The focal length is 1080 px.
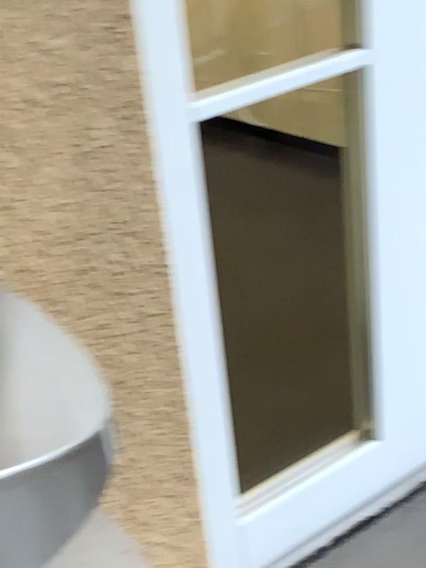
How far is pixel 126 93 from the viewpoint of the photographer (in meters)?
1.35

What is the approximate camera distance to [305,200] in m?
3.78

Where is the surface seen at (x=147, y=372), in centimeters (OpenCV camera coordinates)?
(-9, 12, 150)

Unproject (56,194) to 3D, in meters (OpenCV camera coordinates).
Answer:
(-0.19, -0.11, 1.32)

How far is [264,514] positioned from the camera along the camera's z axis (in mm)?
1967

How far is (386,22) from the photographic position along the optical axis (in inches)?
70.3

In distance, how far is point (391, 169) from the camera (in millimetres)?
1869

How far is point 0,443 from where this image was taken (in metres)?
0.67

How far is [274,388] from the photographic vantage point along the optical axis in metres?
2.64

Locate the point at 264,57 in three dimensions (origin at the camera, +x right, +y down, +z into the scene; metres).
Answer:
(0.20, -0.88, 4.24)

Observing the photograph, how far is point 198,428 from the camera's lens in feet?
5.40

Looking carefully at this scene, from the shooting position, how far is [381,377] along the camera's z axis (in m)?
2.07
